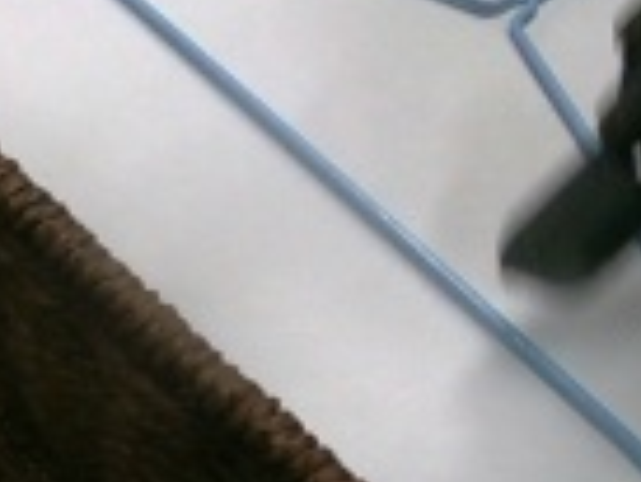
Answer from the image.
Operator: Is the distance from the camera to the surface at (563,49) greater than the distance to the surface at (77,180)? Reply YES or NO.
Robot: YES
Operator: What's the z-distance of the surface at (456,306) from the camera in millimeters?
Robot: 290
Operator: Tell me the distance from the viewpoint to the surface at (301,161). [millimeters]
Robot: 312
